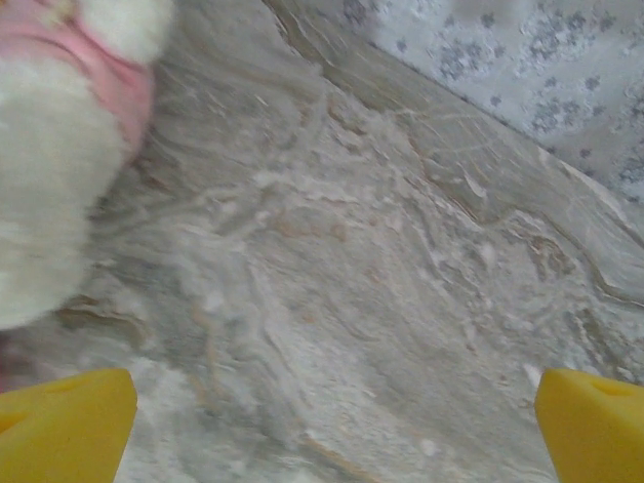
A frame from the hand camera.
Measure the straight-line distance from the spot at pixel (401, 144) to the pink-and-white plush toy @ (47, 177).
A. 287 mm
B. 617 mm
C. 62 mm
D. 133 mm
A. 287 mm
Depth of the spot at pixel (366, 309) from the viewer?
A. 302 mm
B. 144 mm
A. 302 mm
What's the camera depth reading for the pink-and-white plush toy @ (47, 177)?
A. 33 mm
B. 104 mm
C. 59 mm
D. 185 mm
D. 185 mm
